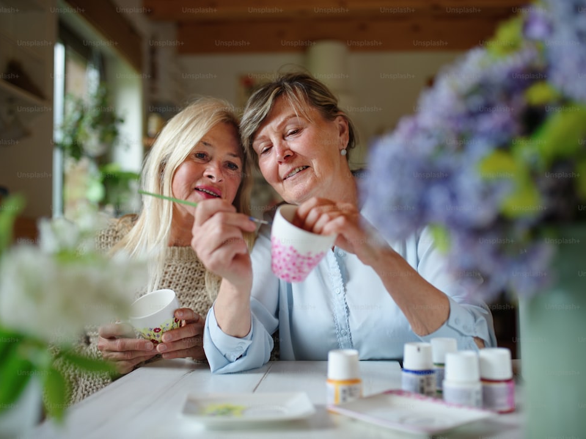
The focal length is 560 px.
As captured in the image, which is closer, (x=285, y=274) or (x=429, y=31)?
(x=285, y=274)

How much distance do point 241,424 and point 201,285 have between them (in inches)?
36.9

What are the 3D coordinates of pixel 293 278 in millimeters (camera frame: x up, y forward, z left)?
(-101, 957, -1)

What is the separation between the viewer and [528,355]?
2.04 feet

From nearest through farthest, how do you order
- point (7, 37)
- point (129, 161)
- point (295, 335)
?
point (295, 335), point (7, 37), point (129, 161)

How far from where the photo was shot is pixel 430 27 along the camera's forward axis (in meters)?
5.22

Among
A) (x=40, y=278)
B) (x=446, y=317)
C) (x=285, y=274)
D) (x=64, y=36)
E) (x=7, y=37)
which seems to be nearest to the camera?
(x=40, y=278)

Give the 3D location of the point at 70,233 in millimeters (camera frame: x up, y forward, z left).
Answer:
(-15, 621, 245)

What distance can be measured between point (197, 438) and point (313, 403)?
22 centimetres

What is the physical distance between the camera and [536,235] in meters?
0.55

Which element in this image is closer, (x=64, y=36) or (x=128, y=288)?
(x=128, y=288)

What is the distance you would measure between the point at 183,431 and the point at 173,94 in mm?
4776

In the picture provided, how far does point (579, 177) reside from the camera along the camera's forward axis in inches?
20.3

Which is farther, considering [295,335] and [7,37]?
[7,37]

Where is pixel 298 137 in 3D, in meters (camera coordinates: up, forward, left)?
(0.23, 1.60, -0.02)

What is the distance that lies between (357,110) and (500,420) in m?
4.58

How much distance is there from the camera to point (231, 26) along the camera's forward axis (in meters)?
5.27

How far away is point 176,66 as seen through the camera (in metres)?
5.30

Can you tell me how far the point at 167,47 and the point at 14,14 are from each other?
2439mm

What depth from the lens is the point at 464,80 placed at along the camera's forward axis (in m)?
0.58

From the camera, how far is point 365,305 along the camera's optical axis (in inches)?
57.5

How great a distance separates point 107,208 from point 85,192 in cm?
40

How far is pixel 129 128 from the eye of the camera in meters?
4.37
